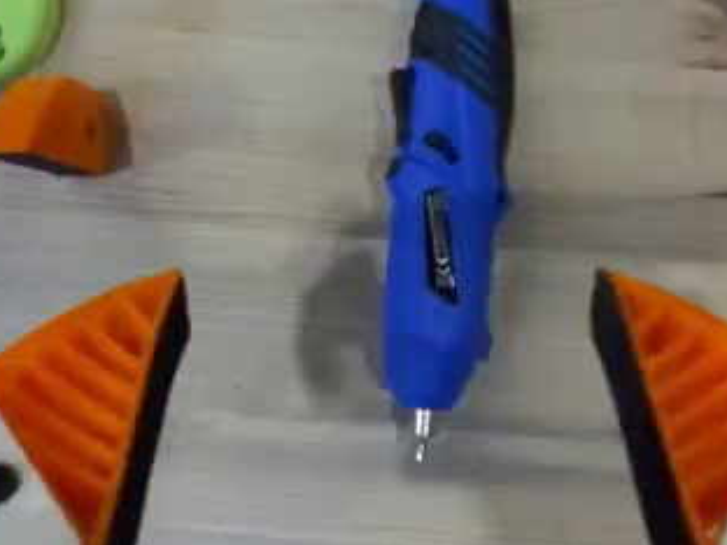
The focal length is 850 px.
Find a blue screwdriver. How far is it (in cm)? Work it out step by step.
Position in the image: (453, 82)
Opposite edges: (389, 202), (505, 205)
Size in pixels = sqrt((505 - 389)^2 + (205 - 202)^2) = 116 px
Actual size: about 5.1 cm
Distance from the camera = focal length * actual size / size in pixels = 850 * 5.1 / 116 = 37.4 cm
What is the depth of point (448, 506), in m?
0.404
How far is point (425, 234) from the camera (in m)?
0.362
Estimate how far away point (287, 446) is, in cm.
40.5
